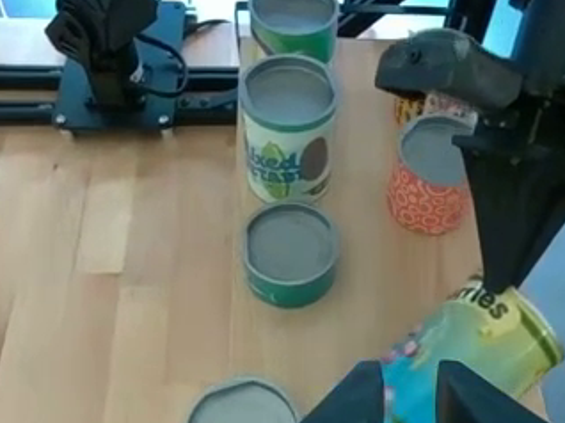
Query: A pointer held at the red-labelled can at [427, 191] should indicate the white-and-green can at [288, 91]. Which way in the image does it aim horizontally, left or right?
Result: left
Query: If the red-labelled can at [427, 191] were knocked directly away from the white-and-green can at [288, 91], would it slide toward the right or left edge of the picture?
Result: right
